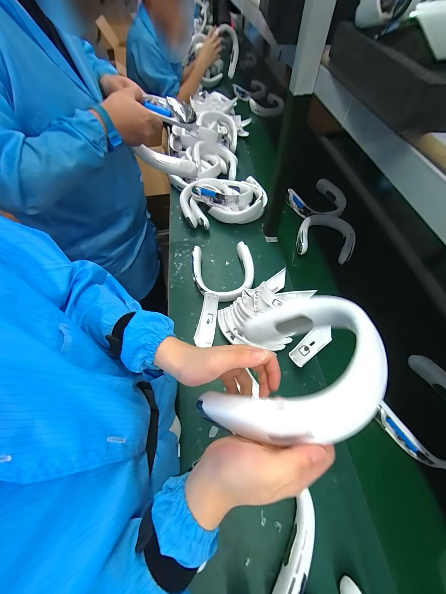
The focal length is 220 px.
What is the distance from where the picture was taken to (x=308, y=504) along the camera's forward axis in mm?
385

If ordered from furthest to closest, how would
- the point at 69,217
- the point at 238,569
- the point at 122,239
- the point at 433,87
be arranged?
the point at 122,239
the point at 69,217
the point at 238,569
the point at 433,87

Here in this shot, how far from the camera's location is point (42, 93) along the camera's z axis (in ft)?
1.289

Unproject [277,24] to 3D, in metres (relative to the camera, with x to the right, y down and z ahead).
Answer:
(0.123, -0.615, 0.488)

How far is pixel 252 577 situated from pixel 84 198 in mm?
853

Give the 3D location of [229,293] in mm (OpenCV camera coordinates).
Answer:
(20, -10, 622)

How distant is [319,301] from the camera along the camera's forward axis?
28.6 cm

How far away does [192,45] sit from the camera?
57.95 inches

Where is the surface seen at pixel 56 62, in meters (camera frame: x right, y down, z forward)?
(-0.308, -0.434, 0.400)

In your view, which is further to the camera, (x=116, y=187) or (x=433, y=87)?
(x=116, y=187)

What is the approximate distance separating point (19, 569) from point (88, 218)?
62.4 cm

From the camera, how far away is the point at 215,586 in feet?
1.213

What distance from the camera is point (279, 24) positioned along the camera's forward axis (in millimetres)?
475

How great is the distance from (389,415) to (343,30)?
0.716 meters

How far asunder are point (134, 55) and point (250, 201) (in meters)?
1.108

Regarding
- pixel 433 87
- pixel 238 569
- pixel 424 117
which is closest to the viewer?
pixel 433 87

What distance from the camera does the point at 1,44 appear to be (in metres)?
0.328

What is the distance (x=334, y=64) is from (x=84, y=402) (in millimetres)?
618

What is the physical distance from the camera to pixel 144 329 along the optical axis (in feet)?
0.845

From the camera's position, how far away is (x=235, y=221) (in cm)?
79.4

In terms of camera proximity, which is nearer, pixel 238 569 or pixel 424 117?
pixel 424 117

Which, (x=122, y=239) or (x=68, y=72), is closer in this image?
(x=68, y=72)

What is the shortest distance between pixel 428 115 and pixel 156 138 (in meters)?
1.134
